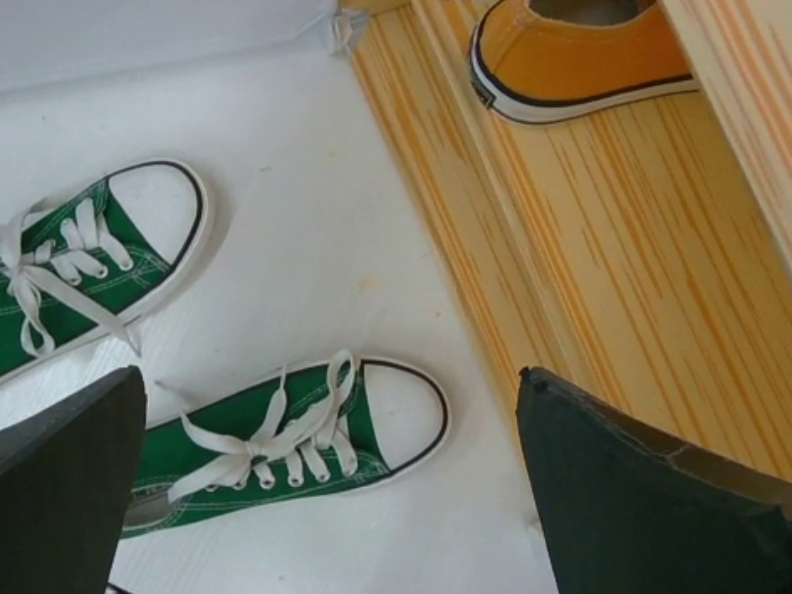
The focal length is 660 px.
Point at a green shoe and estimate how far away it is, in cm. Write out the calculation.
Location: (346, 425)
Edges: (263, 383), (292, 499)
Apparent size = √((292 - 263)² + (499 - 383)²) = 120 px
Real size ≈ 7.7 cm
Distance from the camera = focal length × real size / apparent size = 660 × 7.7 / 120 = 42.4 cm
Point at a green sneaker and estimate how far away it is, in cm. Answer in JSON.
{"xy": [93, 257], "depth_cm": 42.0}
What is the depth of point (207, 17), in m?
0.427
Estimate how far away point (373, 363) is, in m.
0.438
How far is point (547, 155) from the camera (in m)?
0.333
